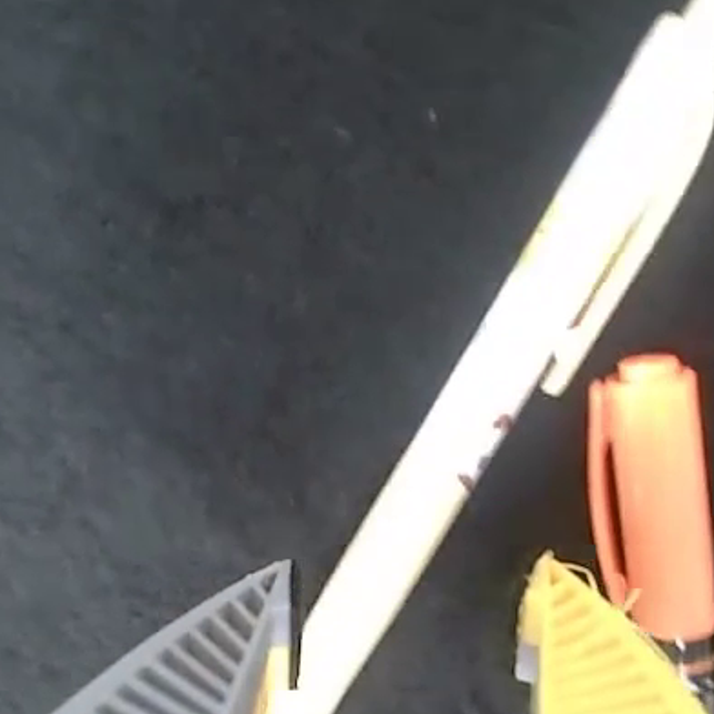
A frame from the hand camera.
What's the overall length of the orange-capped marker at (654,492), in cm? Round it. 5 cm
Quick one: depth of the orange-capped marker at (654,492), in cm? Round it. 13 cm
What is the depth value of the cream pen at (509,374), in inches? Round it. 5 in
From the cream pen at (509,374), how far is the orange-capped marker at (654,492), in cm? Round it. 3 cm
